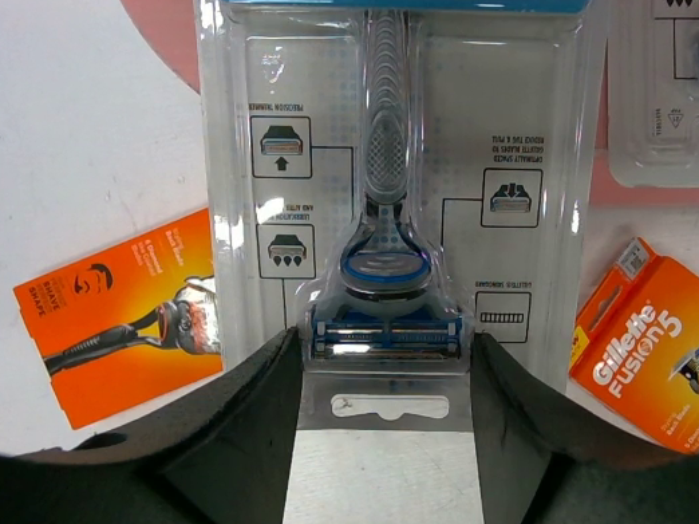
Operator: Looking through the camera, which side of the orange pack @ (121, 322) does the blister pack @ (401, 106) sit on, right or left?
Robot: right
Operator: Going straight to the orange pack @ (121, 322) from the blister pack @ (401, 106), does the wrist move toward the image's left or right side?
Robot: left
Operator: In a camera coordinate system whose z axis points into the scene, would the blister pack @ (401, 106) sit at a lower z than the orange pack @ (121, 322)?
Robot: yes
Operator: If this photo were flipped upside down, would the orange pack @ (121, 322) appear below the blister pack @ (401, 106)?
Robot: no
